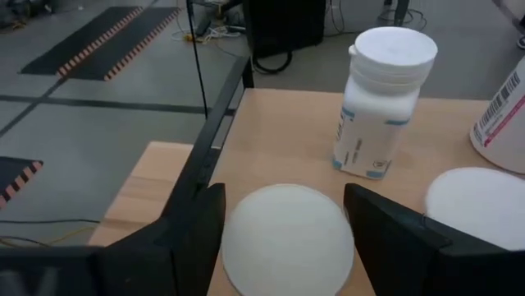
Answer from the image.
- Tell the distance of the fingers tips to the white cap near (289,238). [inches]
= 1.0
